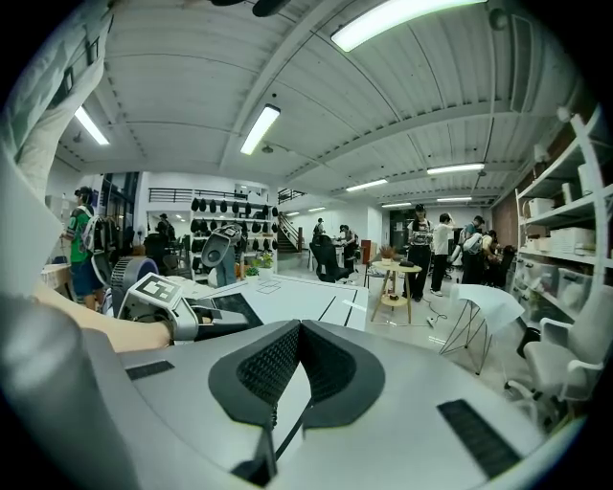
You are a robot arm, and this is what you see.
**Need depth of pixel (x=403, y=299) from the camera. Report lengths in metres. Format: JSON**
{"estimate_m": 1.533}

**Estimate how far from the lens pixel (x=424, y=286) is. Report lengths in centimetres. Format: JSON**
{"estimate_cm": 263.4}

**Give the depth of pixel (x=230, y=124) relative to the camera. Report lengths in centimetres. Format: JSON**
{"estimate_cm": 175.5}

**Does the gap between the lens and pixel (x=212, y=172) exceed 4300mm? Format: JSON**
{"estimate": false}

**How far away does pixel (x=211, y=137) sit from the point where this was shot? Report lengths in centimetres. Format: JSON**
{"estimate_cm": 197.2}

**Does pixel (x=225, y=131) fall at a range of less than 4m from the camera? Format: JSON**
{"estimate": true}

